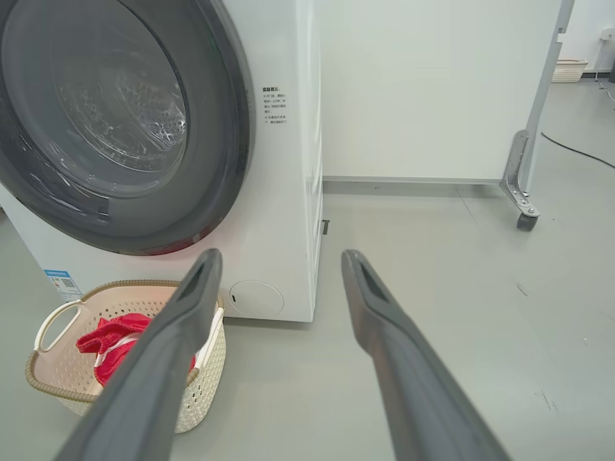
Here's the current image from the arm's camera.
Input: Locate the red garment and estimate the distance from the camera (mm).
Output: <112, 339>, 423 millimetres
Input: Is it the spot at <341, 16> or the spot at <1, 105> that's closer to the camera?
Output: The closer one is the spot at <1, 105>.
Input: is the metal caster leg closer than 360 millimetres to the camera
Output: Nope.
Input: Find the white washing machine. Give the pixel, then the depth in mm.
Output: <282, 223>, 475 millimetres
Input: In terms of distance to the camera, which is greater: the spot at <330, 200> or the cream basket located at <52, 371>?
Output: That would be the spot at <330, 200>.
